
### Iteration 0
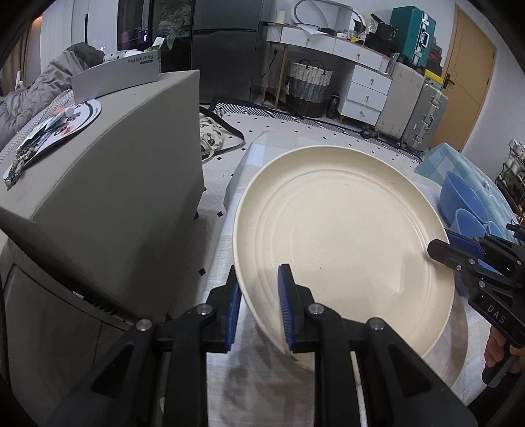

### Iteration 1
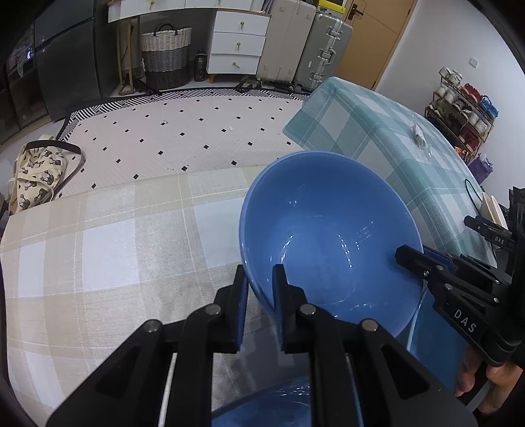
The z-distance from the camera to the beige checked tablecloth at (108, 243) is 17 cm.
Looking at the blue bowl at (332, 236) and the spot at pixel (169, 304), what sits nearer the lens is the spot at pixel (169, 304).
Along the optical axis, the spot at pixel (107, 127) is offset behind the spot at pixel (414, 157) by 48 cm.
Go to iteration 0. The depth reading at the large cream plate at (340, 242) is 15 cm.
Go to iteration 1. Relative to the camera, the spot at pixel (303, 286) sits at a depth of 17 cm.
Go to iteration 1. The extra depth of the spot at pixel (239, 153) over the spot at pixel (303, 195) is 61 cm.
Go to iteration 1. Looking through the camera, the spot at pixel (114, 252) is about 17 cm away.
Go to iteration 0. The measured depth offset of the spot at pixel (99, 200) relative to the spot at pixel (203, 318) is 9 cm.
